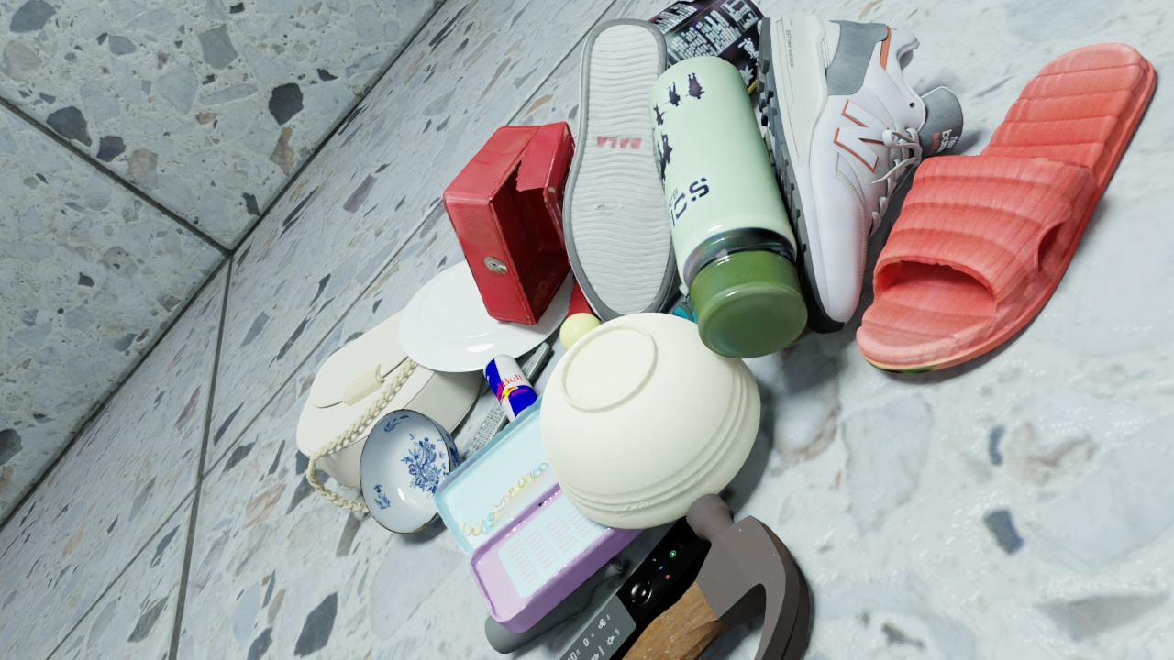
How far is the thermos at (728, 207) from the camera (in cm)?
57.1
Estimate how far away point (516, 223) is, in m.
0.73
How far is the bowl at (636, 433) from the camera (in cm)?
54.7
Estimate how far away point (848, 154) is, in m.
0.53
